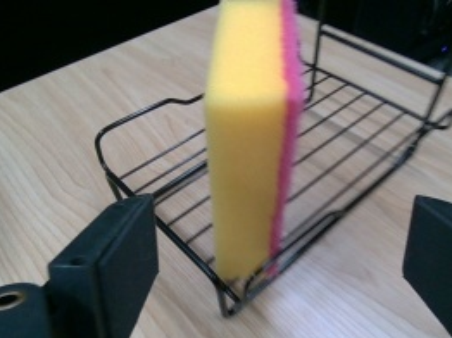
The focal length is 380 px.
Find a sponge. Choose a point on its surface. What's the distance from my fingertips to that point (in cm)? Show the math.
Where the fingertips would meet: pixel (280, 228), depth: about 11.2 cm
Sponge: pixel (252, 99), depth: about 10.8 cm
Ahead = object depth - fingertip depth = 10.8 - 11.2 = -0.4 cm
Right of the fingertips: about -0.8 cm
Down from the fingertips: about -3.7 cm
Total distance = sqrt(ahead^2 + right^2 + down^2) = sqrt((-0.4)^2 + (-0.8)^2 + (-3.7)^2) = 3.8 cm
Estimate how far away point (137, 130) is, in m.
0.327
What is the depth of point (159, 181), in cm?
28.5
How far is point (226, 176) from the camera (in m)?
0.130
